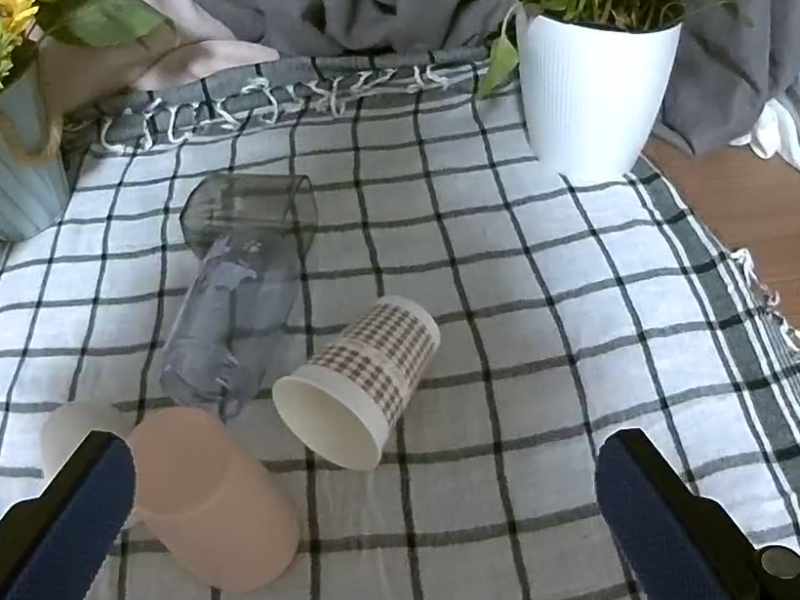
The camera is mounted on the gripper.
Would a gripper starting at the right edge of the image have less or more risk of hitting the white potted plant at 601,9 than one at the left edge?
more
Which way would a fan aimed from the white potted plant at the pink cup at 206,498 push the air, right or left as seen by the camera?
left
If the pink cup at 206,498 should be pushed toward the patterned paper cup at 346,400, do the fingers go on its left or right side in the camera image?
left
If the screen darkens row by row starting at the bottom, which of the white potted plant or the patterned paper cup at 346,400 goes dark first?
the patterned paper cup
